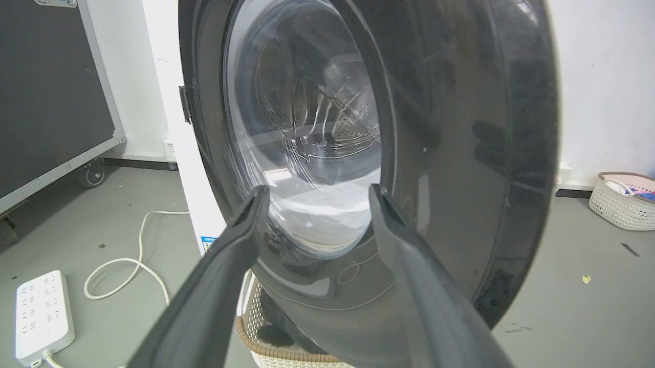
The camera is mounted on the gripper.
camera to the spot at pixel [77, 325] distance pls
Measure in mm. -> 532
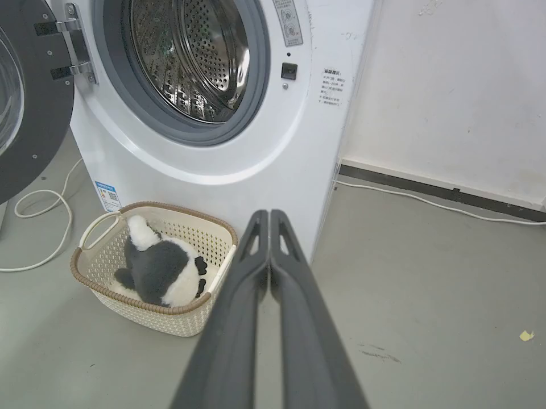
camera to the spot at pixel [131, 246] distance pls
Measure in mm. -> 617
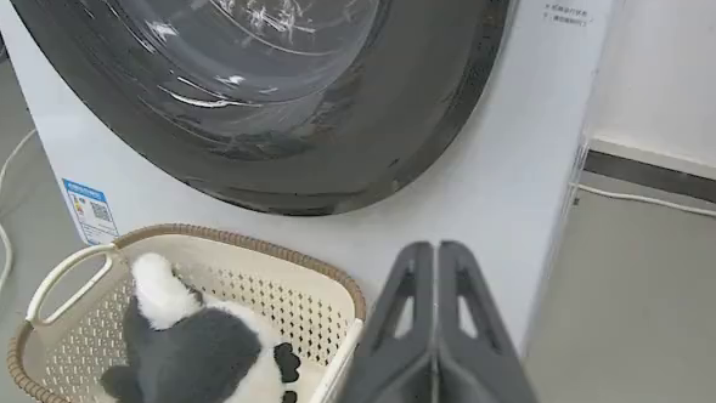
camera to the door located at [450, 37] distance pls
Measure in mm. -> 391
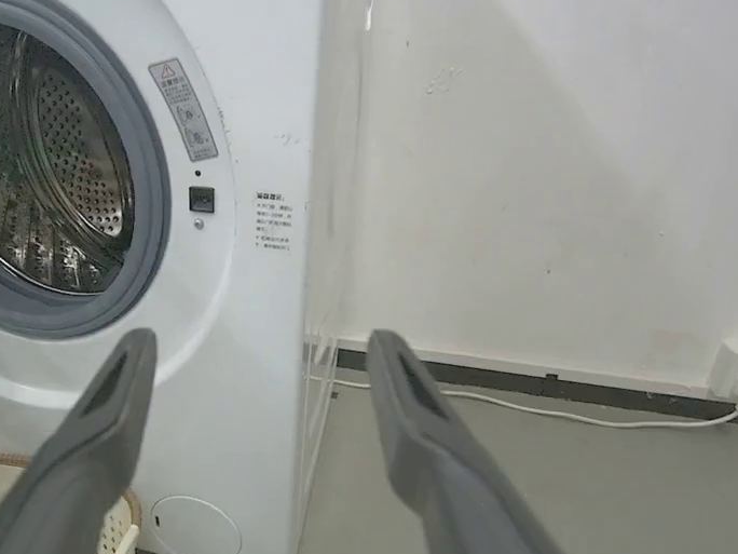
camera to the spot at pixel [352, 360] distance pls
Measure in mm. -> 1066
